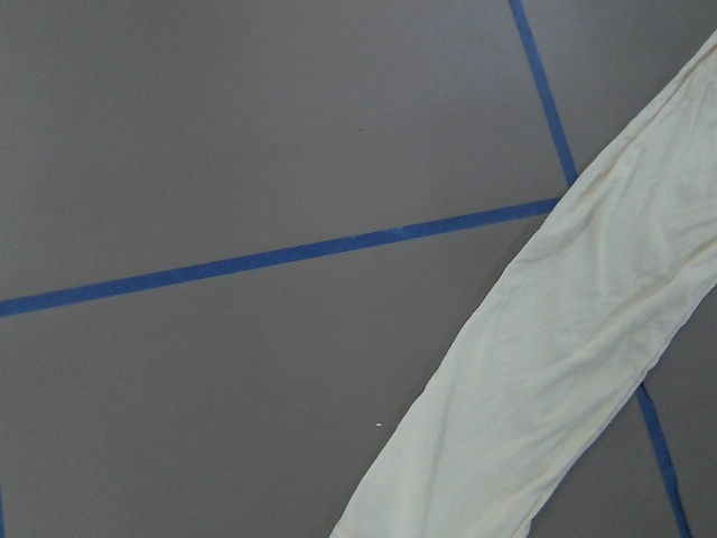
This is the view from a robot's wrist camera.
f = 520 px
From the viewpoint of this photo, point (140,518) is 29.9 cm away.
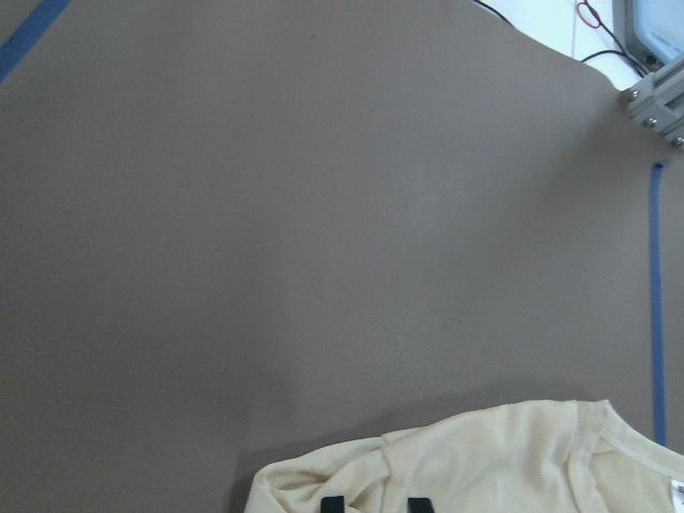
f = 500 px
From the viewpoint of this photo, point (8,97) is 21.9 cm away.
